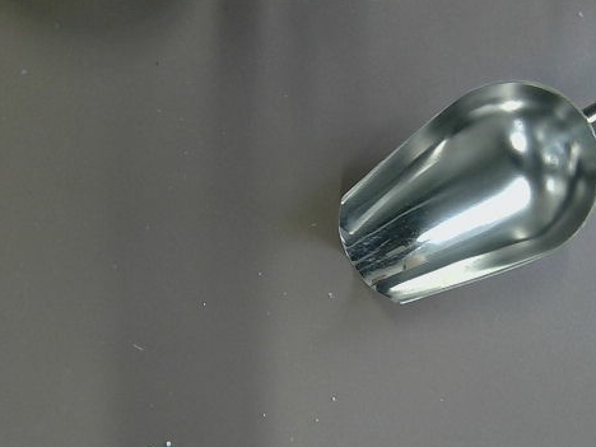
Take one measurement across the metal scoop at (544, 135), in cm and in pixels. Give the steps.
True size: about 8.1 cm
Edge pixels: (503, 83), (595, 201)
Size in pixels = sqrt((595 - 503)^2 + (201 - 83)^2) = 150 px
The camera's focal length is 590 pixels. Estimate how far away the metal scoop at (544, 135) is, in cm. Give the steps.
Distance from the camera = focal length * true size / size in pixels = 590 * 8.1 / 150 = 31.9 cm
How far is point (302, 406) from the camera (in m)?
0.355
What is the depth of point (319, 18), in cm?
34.9
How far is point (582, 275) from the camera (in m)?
0.358
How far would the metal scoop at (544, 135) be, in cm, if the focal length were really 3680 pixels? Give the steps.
Distance from the camera = focal length * true size / size in pixels = 3680 * 8.1 / 150 = 198.7 cm
